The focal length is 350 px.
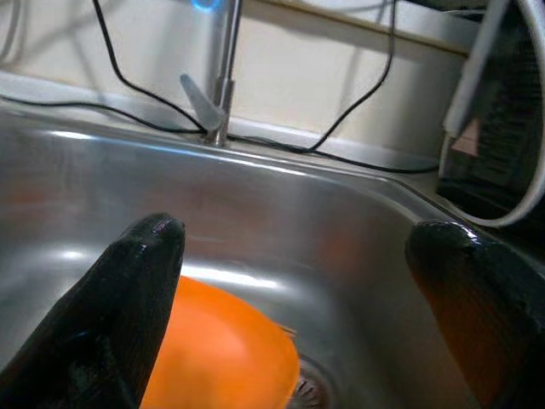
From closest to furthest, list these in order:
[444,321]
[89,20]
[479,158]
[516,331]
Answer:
[516,331]
[444,321]
[479,158]
[89,20]

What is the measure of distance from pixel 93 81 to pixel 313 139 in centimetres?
33.6

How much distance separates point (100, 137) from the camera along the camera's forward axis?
0.41 meters

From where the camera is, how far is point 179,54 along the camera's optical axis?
48.3cm

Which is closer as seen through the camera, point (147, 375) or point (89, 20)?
point (147, 375)

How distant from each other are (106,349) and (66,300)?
1.3cm

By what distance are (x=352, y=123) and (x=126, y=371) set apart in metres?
0.53

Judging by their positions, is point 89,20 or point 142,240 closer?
point 142,240

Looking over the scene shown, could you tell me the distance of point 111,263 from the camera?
67 mm

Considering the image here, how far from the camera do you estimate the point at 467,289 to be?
74mm

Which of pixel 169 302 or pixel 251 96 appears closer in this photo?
pixel 169 302

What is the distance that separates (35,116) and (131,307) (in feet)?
1.46

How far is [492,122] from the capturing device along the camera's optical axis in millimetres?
387

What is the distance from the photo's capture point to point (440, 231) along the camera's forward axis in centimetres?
8.7

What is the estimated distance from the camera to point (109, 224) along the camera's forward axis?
17.22 inches

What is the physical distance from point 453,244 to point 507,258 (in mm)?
11

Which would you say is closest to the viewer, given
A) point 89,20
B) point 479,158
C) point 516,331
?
point 516,331

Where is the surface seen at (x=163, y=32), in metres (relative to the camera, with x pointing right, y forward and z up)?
(-0.152, 0.471, 0.232)

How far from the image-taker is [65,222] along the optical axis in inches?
16.39

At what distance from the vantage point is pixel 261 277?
0.48 metres

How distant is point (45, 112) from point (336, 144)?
0.42 metres

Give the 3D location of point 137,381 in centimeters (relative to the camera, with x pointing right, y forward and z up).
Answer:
(-2.7, 6.6, -3.6)

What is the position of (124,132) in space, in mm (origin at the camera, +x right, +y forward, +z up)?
(-185, 422, 83)
